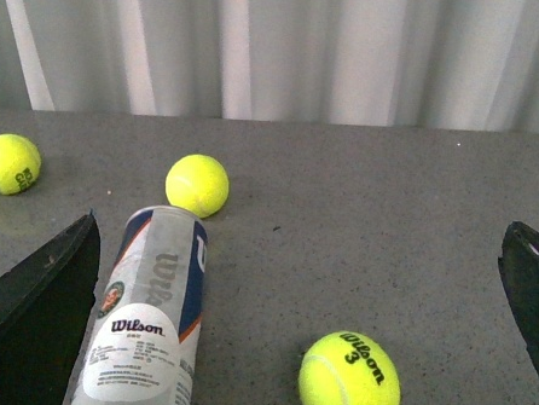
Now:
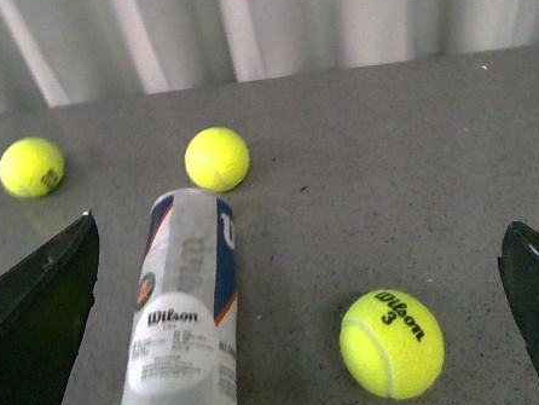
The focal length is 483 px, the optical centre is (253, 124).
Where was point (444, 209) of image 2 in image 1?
[409, 268]
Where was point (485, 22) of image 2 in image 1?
[464, 102]
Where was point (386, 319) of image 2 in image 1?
[349, 358]
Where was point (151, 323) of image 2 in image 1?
[115, 331]
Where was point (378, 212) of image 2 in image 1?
[346, 261]
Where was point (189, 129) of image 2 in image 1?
[170, 155]
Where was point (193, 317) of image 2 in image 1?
[159, 331]
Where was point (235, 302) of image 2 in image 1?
[198, 325]
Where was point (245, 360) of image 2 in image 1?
[199, 388]
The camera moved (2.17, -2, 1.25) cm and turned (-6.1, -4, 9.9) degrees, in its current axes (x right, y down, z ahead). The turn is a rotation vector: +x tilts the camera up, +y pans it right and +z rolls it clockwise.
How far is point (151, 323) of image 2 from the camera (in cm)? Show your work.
Match in image 1: (115, 331)
Lens distortion: small
Corrected for the turn = (115, 331) rotated by (6.1, 4, -9.9) degrees = (186, 287)
Parallax in y = 287 − 323 = -36 px
Pixels from centre = 287 − 124 = 163 px
Depth = (focal length × move down − pixels from centre × move ahead) / parallax = (483 × (-2) − 163 × 1.25) / (-36) = (-966 − 203.75) / (-36) = -1169.75 / (-36) = 32.5 cm
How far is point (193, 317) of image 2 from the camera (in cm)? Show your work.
Match in image 1: (159, 331)
Lens distortion: small
Corrected for the turn = (159, 331) rotated by (6.1, 4, -9.9) degrees = (227, 281)
Parallax in y = 281 − 317 = -36 px
Pixels from centre = 281 − 124 = 157 px
Depth = (focal length × move down − pixels from centre × move ahead) / parallax = (483 × (-2) − 157 × 1.25) / (-36) = (-966 − 196.25) / (-36) = -1162.25 / (-36) = 32.3 cm
